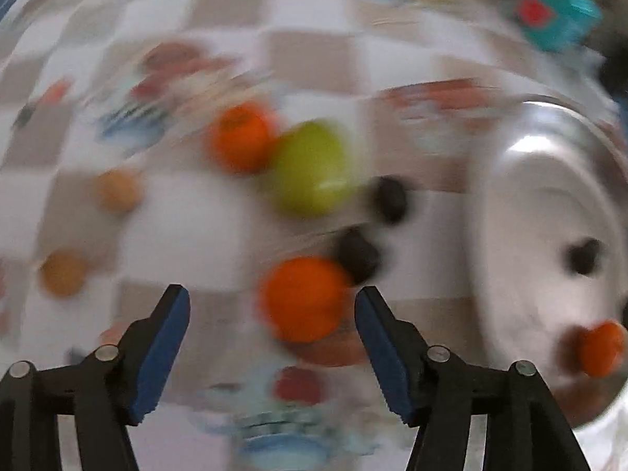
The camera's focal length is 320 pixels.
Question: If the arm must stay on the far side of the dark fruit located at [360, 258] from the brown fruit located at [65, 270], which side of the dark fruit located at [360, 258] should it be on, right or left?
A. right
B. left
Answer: A

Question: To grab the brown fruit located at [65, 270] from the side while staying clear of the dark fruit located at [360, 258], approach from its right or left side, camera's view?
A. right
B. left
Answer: B

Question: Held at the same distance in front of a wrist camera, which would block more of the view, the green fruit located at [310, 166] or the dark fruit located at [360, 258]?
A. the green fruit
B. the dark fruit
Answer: A

